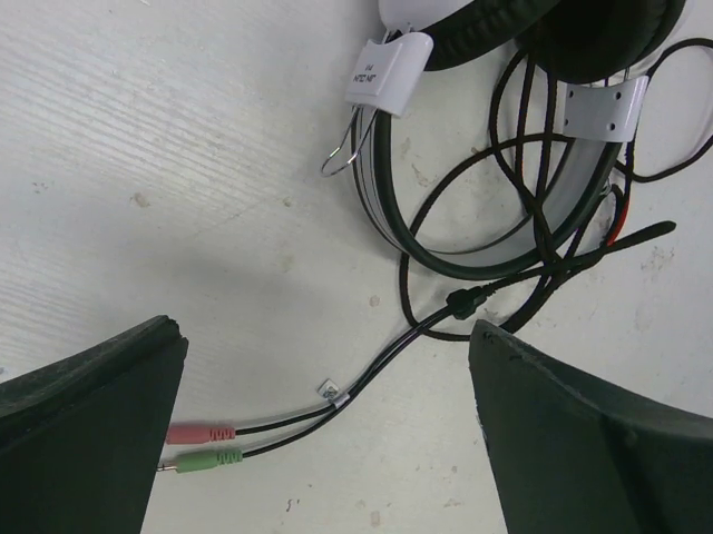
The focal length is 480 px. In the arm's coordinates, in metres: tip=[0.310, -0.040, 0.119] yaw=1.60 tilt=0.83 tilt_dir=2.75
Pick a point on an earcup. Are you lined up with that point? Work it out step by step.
Earcup: pixel (595, 36)
Going straight down, the gripper lands at: (244, 276)
Offset right in the picture ~ 0.159 m
Offset up in the picture ~ 0.119 m
Picture right, in the arm's axes = (cos(yaw), sin(yaw)) = (cos(1.60), sin(1.60)) = (-0.029, 1.000)
Picture up, in the arm's axes = (-sin(yaw), cos(yaw)) = (-1.000, -0.029)
Move = offset right * picture right + offset up * picture up = 0.159 * (-0.029, 1.000) + 0.119 * (-1.000, -0.029) = (-0.124, 0.156) m
Target = tip + move = (0.310, -0.040) + (-0.124, 0.156) = (0.186, 0.116) m
Length of the move = sqrt((-0.124)**2 + 0.156**2) = 0.199 m
Lined up (within 0.02 m)? 0.199 >= 0.02, so no
